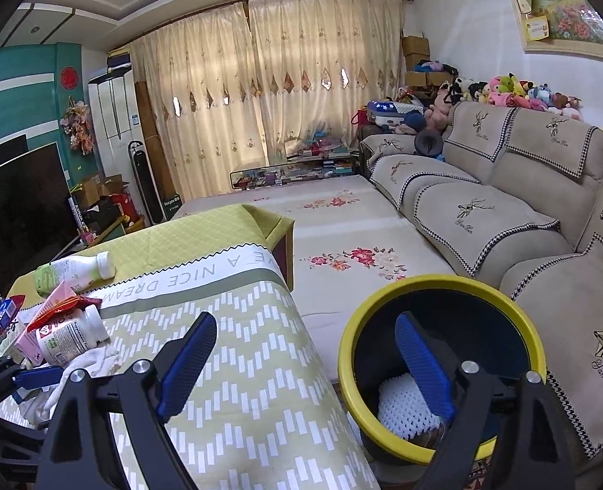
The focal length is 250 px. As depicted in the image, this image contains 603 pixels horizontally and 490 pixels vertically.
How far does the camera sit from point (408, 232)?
1.332m

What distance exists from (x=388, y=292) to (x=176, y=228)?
324 mm

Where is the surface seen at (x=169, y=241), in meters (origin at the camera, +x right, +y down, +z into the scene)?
(-0.200, -0.006, 0.343)

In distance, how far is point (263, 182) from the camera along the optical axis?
2454 millimetres

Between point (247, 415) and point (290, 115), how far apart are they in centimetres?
282.0

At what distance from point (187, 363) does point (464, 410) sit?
0.320 ft

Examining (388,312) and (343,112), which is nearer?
(388,312)

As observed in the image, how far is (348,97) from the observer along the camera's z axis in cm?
236.5

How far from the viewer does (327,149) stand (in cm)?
245.4

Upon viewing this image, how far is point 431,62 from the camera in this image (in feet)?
5.467

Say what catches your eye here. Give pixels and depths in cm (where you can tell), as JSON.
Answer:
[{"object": "beige sofa", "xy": [491, 226], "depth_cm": 73.7}, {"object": "yellow-rimmed bin", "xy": [430, 282], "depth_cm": 29.0}, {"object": "white foam net", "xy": [402, 406]}]

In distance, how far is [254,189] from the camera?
2.427 meters

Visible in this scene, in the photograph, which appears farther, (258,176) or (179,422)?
(258,176)

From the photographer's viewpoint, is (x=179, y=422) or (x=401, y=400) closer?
(x=179, y=422)

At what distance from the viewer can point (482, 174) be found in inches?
50.56

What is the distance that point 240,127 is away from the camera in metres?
2.534

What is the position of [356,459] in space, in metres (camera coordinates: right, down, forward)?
(0.035, 0.137, 0.114)

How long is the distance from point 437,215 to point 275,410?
113.5cm
